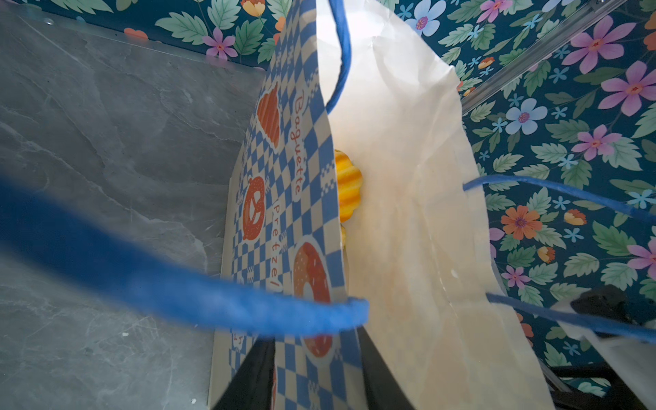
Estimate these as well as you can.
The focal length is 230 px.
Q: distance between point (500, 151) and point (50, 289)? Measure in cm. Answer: Looks like 94 cm.
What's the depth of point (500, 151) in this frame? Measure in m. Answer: That's 0.65 m.
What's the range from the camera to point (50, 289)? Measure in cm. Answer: The camera is 24 cm from point (50, 289).
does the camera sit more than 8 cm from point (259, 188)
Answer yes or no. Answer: yes
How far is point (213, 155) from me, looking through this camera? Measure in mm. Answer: 363 mm, roughly.
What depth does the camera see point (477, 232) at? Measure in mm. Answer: 144 mm or so.
